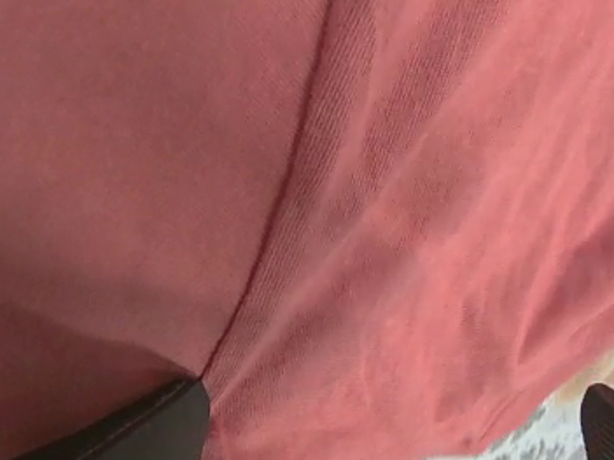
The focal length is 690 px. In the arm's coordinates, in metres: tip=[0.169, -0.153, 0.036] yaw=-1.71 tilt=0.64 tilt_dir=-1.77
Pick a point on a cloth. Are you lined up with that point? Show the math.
Cloth: pixel (364, 156)
Where the gripper would land if lowered straight down: (336, 333)
Offset right in the image: about 0.011 m
Offset up in the image: about 0.044 m
Image right, in the arm's axes = (cos(yaw), sin(yaw)) = (cos(-1.71), sin(-1.71)) = (-0.139, -0.990)
Image up, in the arm's axes = (-sin(yaw), cos(yaw)) = (0.990, -0.139)
Move = offset right * image right + offset up * image up = 0.011 * (-0.139, -0.990) + 0.044 * (0.990, -0.139) = (0.042, -0.017) m
Target = tip + move = (0.169, -0.153) + (0.042, -0.017) = (0.211, -0.170) m
Distance to move = sqrt(0.042^2 + (-0.017)^2) = 0.045 m
Lined up (within 0.02 m)? 0.045 >= 0.02, so no
